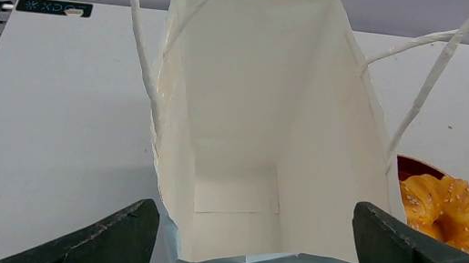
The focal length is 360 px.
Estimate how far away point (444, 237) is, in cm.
38.4
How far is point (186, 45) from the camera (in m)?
0.290
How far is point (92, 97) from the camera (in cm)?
50.4
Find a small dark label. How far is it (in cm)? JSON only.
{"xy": [27, 4], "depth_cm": 57.2}
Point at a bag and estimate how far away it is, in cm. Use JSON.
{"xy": [270, 138], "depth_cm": 42.2}
